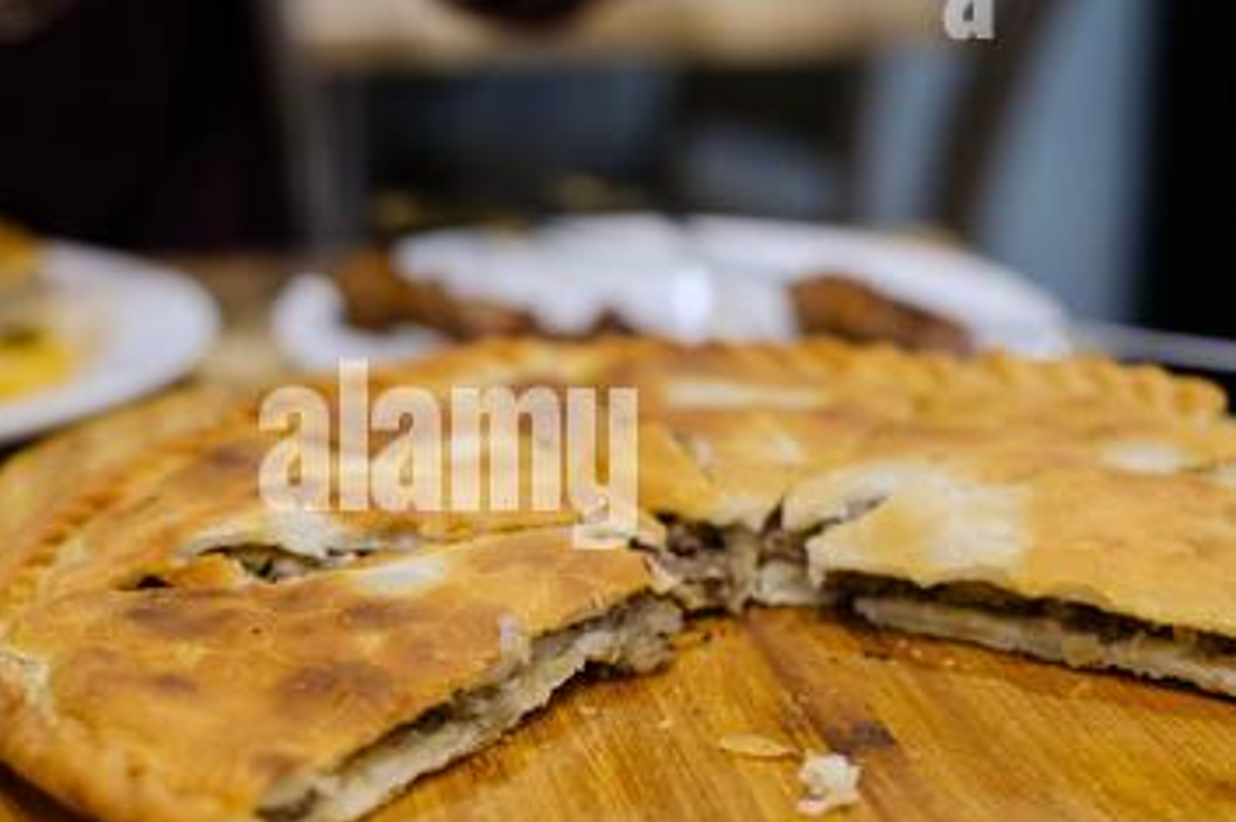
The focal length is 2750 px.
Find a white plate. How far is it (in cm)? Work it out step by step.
Pixel: (674, 285)
Opposite edges: (274, 306), (1045, 292)
Size in the image = √((1045 - 274)² + (306 - 292)²) = 771 px
Actual size ≈ 27.0 cm
Depth = focal length · actual size / size in the image = 2750 · 27.0 / 771 = 96.3 cm
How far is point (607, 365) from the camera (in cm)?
81.0
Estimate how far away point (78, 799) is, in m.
0.598
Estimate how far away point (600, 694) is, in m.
0.675
